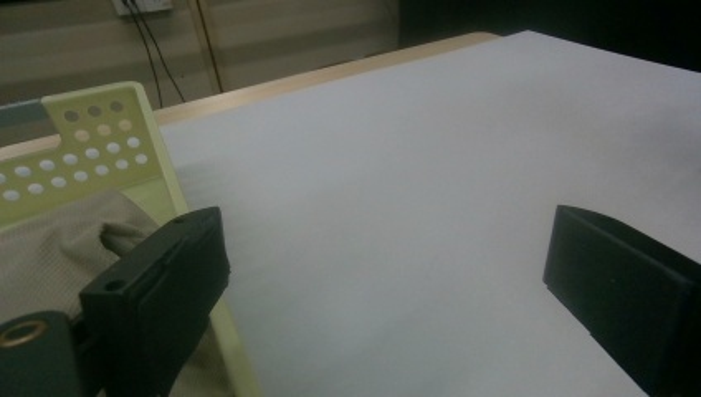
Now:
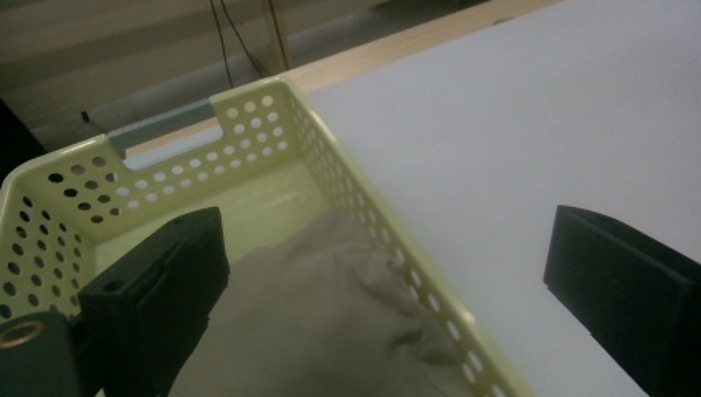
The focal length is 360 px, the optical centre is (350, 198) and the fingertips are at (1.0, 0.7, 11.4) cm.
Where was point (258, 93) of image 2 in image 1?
[103, 97]
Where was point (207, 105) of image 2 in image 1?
[36, 104]
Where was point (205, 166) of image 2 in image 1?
[38, 176]
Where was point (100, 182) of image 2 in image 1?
out of view
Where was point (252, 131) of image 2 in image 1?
[99, 139]
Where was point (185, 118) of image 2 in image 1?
[5, 116]
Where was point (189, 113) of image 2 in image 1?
[10, 111]
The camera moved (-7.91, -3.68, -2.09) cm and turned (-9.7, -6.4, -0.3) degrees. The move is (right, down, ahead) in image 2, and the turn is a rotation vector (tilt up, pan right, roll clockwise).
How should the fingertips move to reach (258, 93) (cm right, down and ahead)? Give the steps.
Same point in image 1: (103, 97)
Lens distortion: small
Without the rotation = (103, 97) rotated by (9.7, 6.4, 0.3) degrees = (146, 36)
Shift in x = 146 - 258 = -112 px
Pixels from centre = 146 - 350 = -204 px
Depth = (focal length × move right - pixels from centre × move ahead) / shift = (360 × (-7.91) - (-204) × (-2.09)) / (-112) = (-2847.6 - 426.36) / (-112) = -3273.96 / (-112) = 29.2 cm
Right of the camera = (x - centre x) × depth / focal length = (258 - 350) × 29.2 / 360 = -7.5 cm
Down from the camera = (y - centre y) × depth / focal length = (93 - 198) × 29.2 / 360 = -8.5 cm
From the fingertips = (right, down, depth) - fingertips = (-7.5, -8.5, 29.2) - (1.0, 0.7, 11.4) = (-8.5, -9.2, 17.8) cm
Would closing now pinch that exact spot? no
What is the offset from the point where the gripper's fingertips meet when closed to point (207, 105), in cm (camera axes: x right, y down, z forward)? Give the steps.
Same point in image 1: (36, 104)
Lens distortion: small
Without the rotation = (36, 104) rotated by (9.7, 6.4, 0.3) degrees = (86, 45)
Shift in x = 86 - 207 = -121 px
Pixels from centre = 86 - 350 = -264 px
Depth = (focal length × move right - pixels from centre × move ahead) / shift = (360 × (-7.91) - (-264) × (-2.09)) / (-121) = (-2847.6 - 551.76) / (-121) = -3399.36 / (-121) = 28.1 cm
Right of the camera ≈ -11.3 cm
Down from the camera ≈ -7.4 cm
From the fingertips = (right, down, depth) - fingertips = (-11.3, -7.4, 28.1) - (1.0, 0.7, 11.4) = (-12.3, -8.1, 16.7) cm
Would closing now pinch that exact spot? no
